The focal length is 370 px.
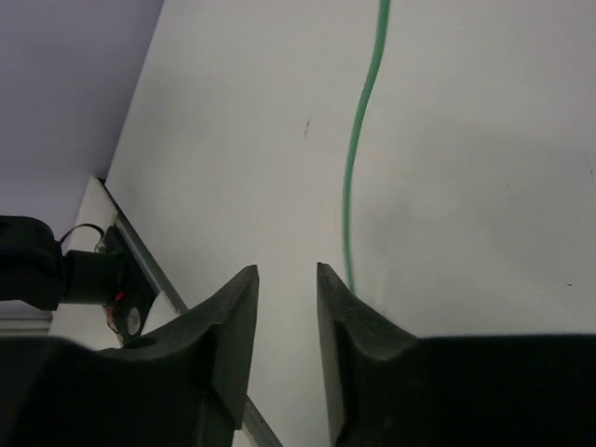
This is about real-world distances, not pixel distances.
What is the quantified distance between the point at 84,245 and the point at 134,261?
0.24 meters

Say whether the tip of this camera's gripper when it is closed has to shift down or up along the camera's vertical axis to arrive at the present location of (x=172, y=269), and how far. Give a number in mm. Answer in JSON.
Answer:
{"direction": "down", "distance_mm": 25}

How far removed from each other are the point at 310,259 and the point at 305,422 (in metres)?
0.10

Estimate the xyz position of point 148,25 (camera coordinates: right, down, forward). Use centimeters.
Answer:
(-25.5, -33.8, 61.3)

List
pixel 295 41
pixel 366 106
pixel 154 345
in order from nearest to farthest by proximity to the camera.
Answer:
pixel 154 345 → pixel 366 106 → pixel 295 41

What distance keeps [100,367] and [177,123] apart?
1.424 ft

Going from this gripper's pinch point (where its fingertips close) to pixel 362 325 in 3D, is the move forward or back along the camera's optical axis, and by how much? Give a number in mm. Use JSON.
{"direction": "back", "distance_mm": 64}

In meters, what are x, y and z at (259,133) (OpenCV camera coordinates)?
(-0.034, -0.077, 0.304)

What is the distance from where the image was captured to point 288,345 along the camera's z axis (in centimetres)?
23.5

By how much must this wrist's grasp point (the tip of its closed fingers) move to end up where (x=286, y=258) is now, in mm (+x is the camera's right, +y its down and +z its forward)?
(-4, 3, 103)

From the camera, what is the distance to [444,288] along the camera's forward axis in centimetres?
16.9

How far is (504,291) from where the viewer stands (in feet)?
0.49

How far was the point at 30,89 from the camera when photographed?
22.07 inches

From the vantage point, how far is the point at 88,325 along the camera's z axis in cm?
52.9

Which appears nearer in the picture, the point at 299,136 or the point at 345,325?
the point at 345,325

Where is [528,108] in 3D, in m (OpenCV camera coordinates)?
(0.099, -0.051, 0.157)

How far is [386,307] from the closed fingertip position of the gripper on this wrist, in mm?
68

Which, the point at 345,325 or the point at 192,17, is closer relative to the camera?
the point at 345,325

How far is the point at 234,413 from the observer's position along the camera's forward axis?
0.300ft

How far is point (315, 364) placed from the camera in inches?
8.51

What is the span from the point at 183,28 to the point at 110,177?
10.31 inches

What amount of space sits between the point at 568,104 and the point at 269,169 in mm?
191

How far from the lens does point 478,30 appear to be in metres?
0.18

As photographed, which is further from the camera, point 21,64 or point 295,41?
point 21,64

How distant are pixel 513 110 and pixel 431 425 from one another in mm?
171

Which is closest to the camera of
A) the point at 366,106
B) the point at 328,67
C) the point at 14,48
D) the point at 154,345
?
the point at 154,345

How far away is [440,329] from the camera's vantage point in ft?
0.55
